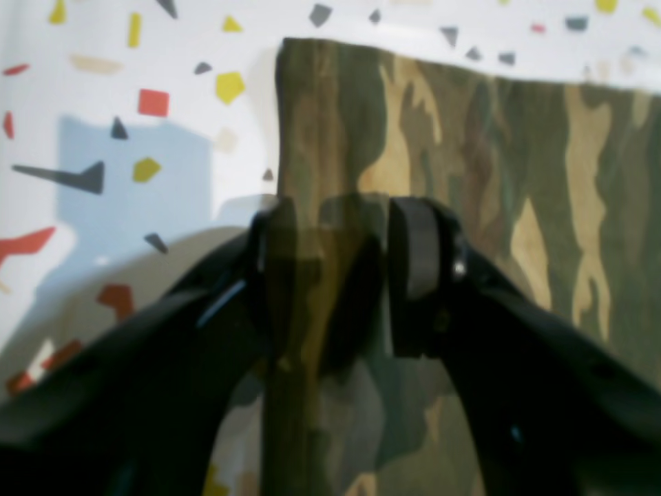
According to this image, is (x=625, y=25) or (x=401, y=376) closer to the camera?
(x=401, y=376)

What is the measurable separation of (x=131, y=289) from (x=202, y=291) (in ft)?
0.136

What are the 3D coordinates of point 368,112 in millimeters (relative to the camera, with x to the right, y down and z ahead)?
(13, -45, 125)

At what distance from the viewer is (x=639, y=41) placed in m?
0.153

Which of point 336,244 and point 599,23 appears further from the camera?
point 599,23

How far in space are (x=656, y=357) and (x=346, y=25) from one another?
0.160m

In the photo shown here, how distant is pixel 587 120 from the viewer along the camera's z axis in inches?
5.63

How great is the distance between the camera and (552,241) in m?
0.128

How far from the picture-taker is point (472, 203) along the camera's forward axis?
0.127 m

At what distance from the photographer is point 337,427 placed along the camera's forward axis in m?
0.104

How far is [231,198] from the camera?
11.7cm

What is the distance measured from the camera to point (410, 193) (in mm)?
123

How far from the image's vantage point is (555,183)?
0.137 m

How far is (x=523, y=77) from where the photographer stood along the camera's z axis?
0.465 ft

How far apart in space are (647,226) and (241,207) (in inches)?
5.99

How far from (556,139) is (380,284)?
0.094m

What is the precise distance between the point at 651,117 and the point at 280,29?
0.152 metres

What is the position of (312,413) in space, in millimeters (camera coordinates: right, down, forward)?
(-5, 46, 104)

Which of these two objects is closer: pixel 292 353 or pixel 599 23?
pixel 292 353

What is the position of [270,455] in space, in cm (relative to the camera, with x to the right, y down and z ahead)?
(-1.7, 5.8, 10.5)

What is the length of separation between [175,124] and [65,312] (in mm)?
62
